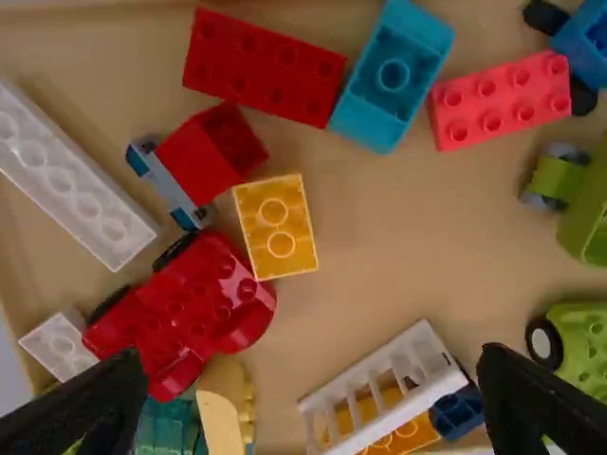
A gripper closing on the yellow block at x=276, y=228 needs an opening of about 33 millimetres.
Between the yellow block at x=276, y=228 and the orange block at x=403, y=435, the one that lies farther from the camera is the orange block.
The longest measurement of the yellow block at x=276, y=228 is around 49 millimetres.
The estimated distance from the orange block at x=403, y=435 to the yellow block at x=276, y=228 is 147 millimetres.
